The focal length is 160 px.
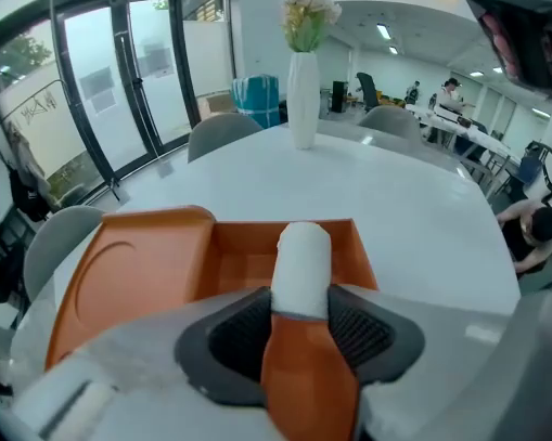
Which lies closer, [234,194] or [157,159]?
[234,194]

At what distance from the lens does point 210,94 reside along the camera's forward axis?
2.19 m

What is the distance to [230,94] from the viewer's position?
200.3cm

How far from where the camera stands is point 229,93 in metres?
2.00

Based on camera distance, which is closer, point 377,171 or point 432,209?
point 432,209

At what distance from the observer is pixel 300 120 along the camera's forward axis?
300 millimetres

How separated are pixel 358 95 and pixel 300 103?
5.94 metres

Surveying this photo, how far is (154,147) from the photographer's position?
2.00m

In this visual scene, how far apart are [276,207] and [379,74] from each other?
19.691ft

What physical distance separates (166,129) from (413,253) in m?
2.91

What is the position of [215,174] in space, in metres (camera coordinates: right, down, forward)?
(-0.114, -0.083, 0.292)

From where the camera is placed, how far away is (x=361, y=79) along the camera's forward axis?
3.799ft

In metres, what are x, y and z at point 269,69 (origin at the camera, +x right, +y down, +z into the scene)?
(-0.199, -2.829, 2.370)

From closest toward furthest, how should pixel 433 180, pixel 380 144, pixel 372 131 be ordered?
pixel 433 180
pixel 380 144
pixel 372 131

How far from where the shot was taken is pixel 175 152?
222.4cm

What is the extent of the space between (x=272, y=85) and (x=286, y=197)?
7.099 feet

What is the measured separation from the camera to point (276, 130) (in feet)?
1.50

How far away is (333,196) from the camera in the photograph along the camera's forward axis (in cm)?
22.5

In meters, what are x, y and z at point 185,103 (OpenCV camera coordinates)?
(-1.416, -1.725, 1.989)

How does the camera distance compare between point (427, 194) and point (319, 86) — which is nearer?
point (427, 194)

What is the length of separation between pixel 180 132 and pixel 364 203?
289.1 cm

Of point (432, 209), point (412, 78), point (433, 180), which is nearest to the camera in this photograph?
point (432, 209)

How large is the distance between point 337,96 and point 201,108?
4045mm
